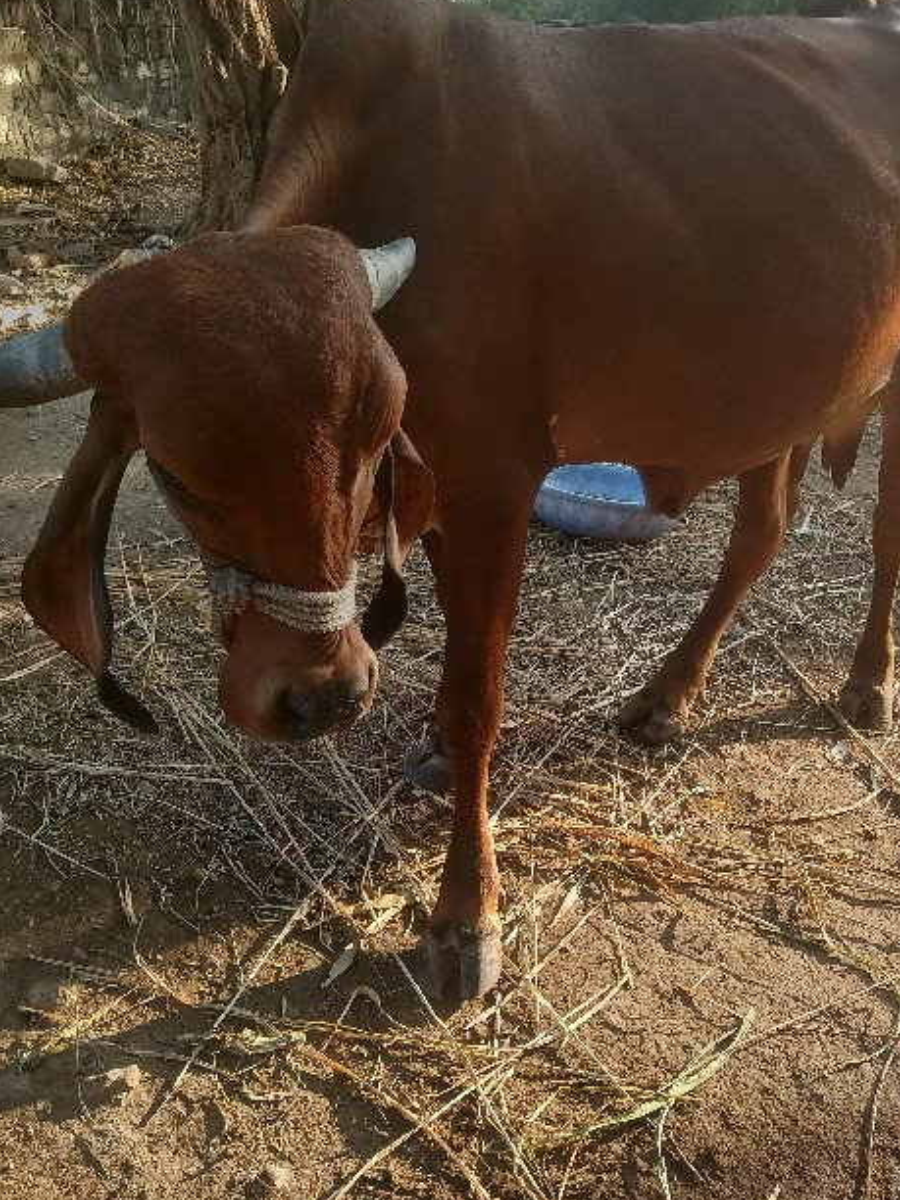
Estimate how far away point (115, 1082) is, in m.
2.326
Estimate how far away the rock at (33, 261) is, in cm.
850.0
